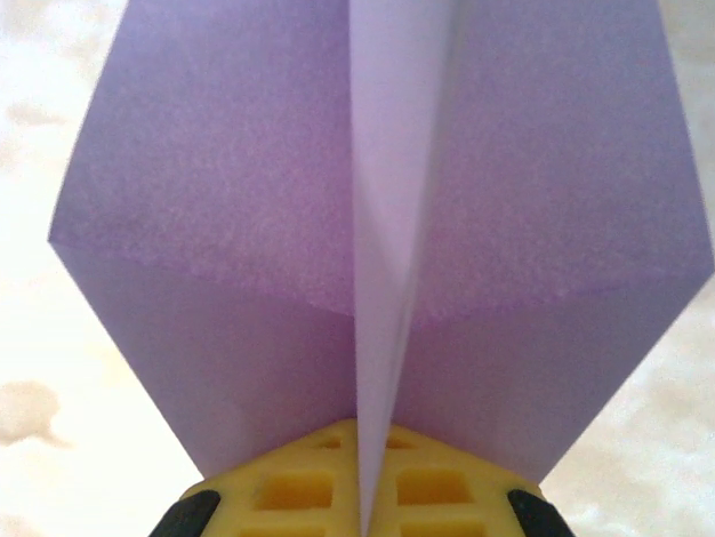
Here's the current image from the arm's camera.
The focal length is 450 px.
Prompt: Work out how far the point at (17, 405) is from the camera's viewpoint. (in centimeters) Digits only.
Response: 16.2

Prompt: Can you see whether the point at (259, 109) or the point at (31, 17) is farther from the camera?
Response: point at (31, 17)

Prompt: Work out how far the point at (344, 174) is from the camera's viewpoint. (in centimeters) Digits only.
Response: 5.9

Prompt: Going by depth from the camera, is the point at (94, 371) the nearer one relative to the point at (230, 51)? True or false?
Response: False

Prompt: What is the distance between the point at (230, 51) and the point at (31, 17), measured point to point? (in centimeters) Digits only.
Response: 11.7

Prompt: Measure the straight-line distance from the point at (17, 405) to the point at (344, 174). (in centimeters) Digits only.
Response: 17.1

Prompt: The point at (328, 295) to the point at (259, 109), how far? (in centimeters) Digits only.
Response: 2.6

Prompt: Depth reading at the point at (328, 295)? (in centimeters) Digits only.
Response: 5.9

